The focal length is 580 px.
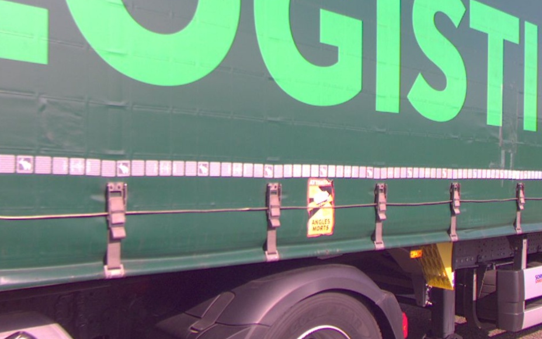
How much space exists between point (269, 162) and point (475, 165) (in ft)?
4.93

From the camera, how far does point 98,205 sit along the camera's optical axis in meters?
1.88

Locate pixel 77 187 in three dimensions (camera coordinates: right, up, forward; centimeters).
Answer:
(-62, -6, 185)

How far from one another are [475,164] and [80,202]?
91.7 inches

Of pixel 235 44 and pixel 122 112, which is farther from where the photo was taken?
pixel 235 44

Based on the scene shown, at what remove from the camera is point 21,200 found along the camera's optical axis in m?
1.75

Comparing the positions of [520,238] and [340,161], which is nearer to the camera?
[340,161]

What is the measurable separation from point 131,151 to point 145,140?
12 cm

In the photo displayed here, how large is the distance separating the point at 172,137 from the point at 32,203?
0.55 metres

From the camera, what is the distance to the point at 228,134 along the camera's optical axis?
7.40 ft

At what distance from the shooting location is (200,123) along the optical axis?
85.4 inches

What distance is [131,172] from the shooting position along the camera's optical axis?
6.38 ft

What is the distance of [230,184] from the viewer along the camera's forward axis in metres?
2.24

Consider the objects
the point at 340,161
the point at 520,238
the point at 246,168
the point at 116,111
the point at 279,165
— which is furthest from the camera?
the point at 520,238

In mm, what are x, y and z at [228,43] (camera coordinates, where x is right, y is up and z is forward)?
(-166, 464, 2222)

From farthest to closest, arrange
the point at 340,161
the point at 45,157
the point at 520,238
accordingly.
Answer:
the point at 520,238 > the point at 340,161 > the point at 45,157

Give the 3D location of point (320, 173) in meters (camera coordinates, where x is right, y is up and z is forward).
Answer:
(0.22, -0.02, 2.57)

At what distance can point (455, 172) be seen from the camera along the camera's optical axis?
10.5ft

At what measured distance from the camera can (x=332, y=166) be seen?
2.63m

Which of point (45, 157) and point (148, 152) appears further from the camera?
point (148, 152)

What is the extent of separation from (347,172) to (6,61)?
1516mm

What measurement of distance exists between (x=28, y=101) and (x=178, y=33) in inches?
23.4

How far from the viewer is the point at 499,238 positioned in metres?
4.20
